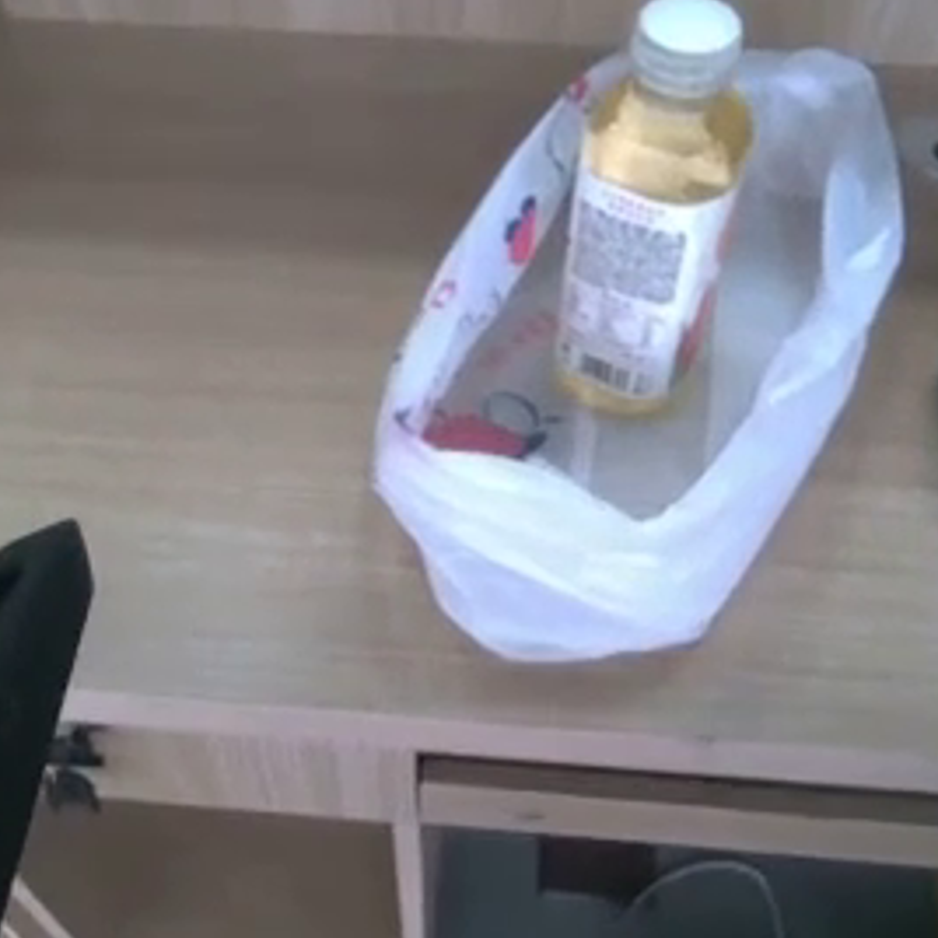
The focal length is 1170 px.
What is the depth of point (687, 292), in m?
0.472
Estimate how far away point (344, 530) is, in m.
0.494
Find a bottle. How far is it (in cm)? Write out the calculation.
Position in the image: (670, 127)
Endpoints: (574, 186), (728, 219)
Span in pixels = √((728 − 574)² + (219 − 186)²) = 157 px
True span ≈ 6.0 cm
Distance = focal length × true span ÷ span in pixels = 1170 × 6.0 ÷ 157 = 44.7 cm
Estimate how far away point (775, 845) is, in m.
0.556
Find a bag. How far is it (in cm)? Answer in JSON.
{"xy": [582, 565], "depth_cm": 40.8}
